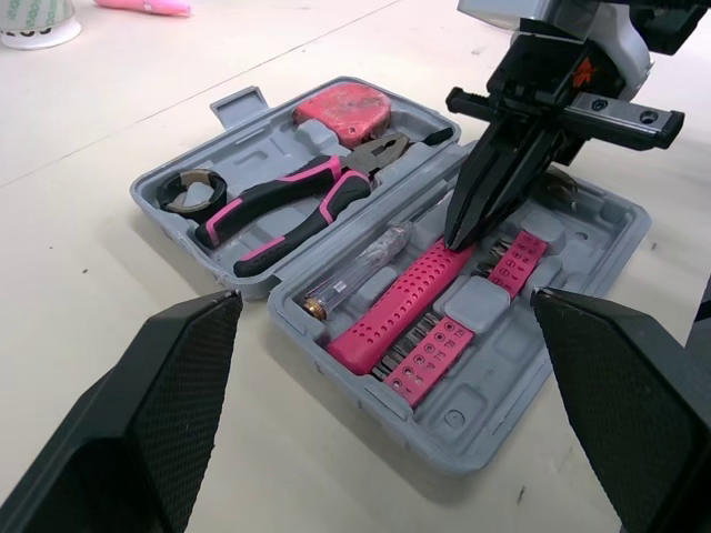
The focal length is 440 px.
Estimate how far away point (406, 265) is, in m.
0.233
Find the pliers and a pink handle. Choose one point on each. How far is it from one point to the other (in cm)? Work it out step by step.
Pliers: at (347, 177), depth ≈ 26.7 cm
Pink handle: at (361, 344), depth ≈ 19.0 cm
Gap across the image ≈ 8.9 cm
Depth gap = 26.7 − 19.0 = 7.7 cm
Straight-line distance = √(gap across the image² + depth gap²) = √(8.9² + 7.7²) = 11.8 cm
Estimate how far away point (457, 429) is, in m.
0.176
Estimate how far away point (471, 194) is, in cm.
21.6
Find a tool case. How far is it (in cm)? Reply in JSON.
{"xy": [458, 428], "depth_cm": 17.7}
